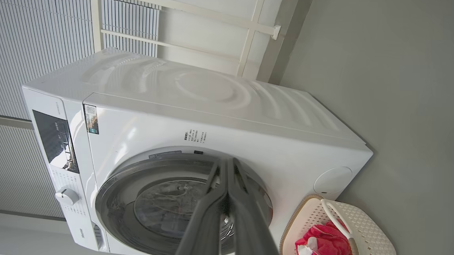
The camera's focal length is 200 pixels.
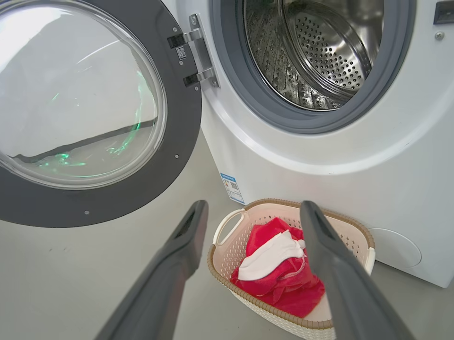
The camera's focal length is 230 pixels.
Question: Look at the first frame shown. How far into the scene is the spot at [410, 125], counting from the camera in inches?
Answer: 16.6 in

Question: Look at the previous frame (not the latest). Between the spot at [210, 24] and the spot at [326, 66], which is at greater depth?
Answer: the spot at [210, 24]

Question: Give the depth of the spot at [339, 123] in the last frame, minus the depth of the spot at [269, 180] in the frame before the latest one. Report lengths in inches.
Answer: -5.9 in

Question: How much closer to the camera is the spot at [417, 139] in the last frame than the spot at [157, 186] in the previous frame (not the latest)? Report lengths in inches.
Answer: 8.1 in

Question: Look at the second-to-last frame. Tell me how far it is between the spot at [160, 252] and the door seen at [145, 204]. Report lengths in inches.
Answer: 7.9 in

